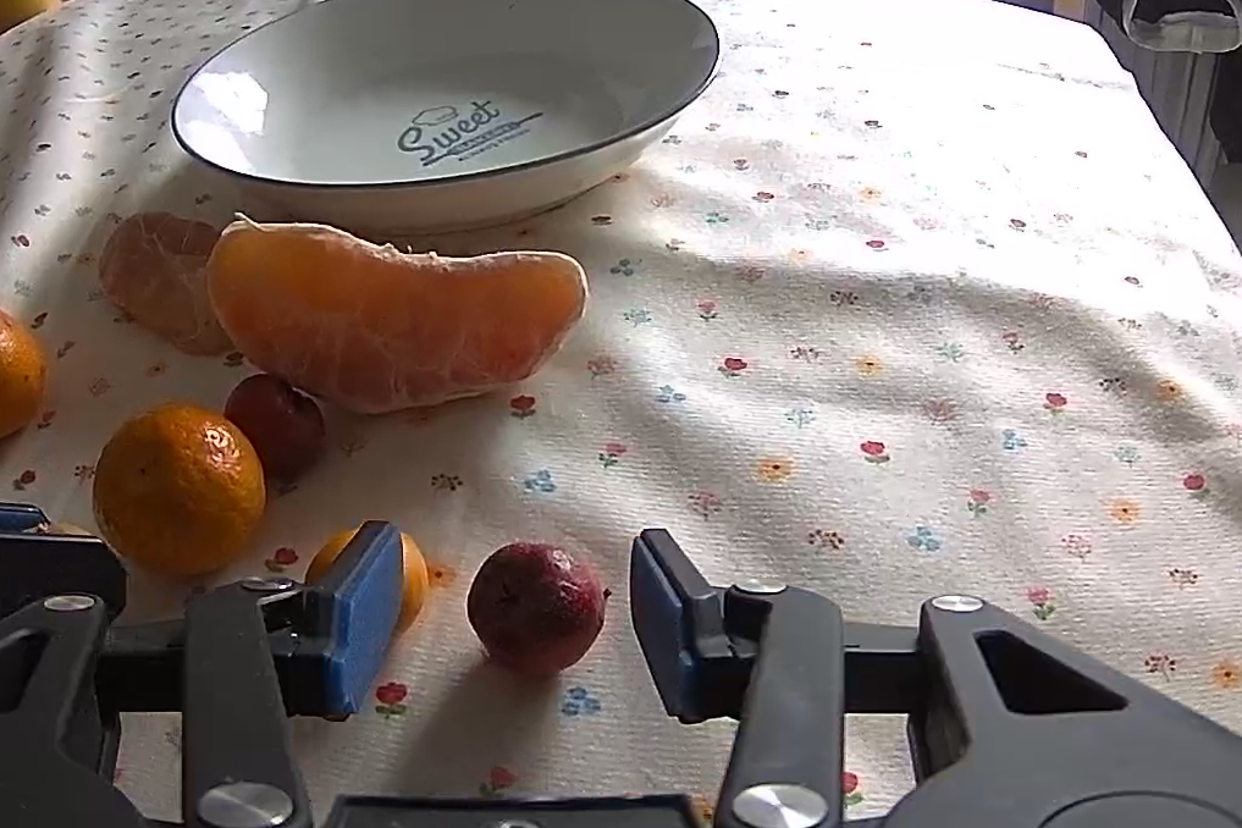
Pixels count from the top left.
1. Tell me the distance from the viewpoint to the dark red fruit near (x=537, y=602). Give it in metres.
0.162 metres
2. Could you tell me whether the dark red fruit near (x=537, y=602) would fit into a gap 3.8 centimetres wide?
Yes
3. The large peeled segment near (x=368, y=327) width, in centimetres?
4.0 centimetres
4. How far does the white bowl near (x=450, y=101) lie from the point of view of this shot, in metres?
0.370 metres
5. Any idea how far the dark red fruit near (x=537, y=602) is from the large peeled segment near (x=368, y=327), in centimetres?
8.5 centimetres
